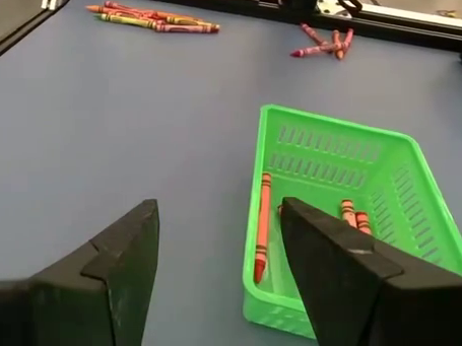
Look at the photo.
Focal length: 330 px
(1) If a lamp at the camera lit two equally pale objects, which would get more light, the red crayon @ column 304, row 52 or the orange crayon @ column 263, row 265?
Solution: the orange crayon
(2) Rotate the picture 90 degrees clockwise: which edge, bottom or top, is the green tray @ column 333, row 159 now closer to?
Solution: bottom
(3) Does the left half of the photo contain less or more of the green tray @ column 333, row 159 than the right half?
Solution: less
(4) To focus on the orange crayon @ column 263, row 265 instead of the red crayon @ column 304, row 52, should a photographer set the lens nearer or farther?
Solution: nearer
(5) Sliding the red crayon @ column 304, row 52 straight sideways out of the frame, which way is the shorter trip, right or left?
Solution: right
